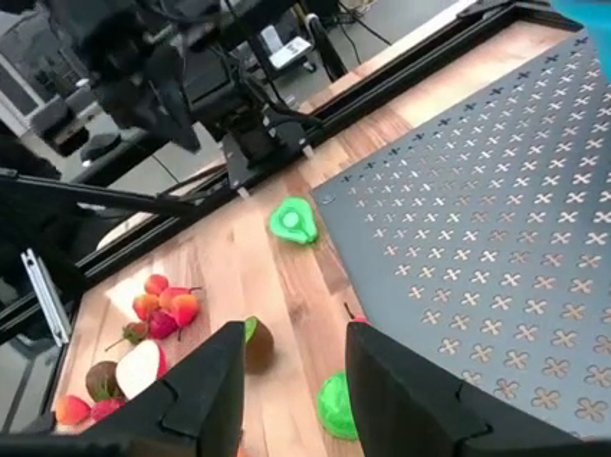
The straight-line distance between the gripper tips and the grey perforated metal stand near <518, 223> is 133 millimetres.
